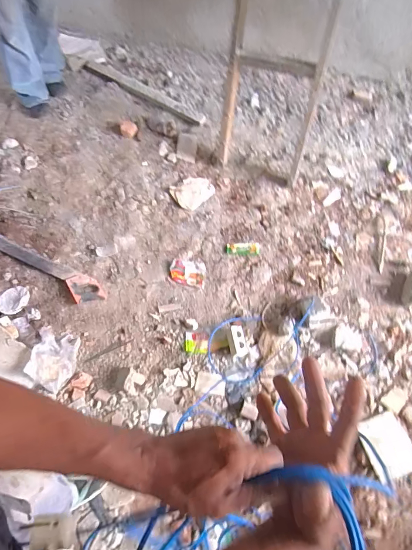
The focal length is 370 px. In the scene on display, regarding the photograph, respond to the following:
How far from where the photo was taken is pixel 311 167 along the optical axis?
1863mm

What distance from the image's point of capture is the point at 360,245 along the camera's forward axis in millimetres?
1653

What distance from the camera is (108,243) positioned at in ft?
5.369

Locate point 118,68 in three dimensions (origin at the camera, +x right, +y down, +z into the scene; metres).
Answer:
(-0.499, -1.175, 2.193)

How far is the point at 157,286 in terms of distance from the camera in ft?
5.117

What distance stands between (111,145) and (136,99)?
32.1 cm

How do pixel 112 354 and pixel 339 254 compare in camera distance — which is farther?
pixel 339 254

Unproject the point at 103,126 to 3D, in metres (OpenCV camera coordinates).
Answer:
(-0.533, -0.764, 1.974)

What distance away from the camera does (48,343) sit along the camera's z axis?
4.419 ft

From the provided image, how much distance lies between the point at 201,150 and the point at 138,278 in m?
0.798

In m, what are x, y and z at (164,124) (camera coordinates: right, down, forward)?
(-0.219, -0.791, 2.004)

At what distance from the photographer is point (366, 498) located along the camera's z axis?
3.765 feet

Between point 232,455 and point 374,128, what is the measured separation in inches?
83.28

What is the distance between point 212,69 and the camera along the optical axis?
7.153ft

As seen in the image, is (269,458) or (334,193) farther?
(334,193)

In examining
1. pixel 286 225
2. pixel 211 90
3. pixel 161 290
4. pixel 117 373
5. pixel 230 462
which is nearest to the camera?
pixel 230 462

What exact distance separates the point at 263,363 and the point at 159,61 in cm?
179.8

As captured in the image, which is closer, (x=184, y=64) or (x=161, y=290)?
(x=161, y=290)

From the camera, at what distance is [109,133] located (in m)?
1.967

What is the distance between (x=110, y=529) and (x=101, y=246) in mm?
1063

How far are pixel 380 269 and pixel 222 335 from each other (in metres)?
0.741

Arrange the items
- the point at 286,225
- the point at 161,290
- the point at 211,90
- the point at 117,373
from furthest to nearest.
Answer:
the point at 211,90 → the point at 286,225 → the point at 161,290 → the point at 117,373

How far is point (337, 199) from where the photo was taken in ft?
5.847
